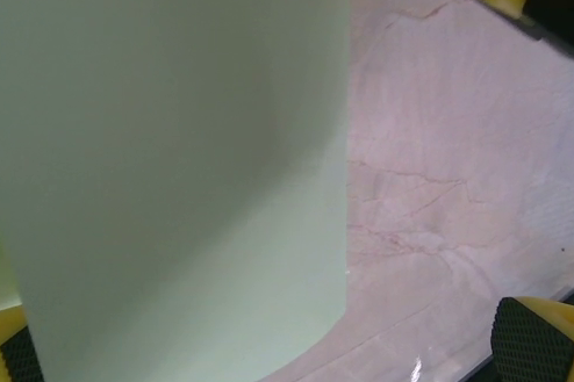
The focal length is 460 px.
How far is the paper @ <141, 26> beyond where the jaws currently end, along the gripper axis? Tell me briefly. Still 0.027 meters.
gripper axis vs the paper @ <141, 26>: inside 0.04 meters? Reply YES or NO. NO.
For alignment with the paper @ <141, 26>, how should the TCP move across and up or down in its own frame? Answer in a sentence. Shift 0.030 meters left and 0.054 meters up.
